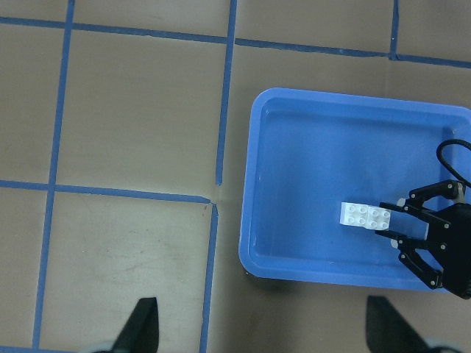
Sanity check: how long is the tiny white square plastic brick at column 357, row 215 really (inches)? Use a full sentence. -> The actual length of the tiny white square plastic brick at column 357, row 215 is close to 2.7 inches.
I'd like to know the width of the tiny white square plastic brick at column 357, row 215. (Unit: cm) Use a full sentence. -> The span of the tiny white square plastic brick at column 357, row 215 from edge to edge is 3.2 centimetres.
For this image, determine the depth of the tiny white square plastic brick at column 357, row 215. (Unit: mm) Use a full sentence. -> The tiny white square plastic brick at column 357, row 215 lies at roughly 488 millimetres from the camera.
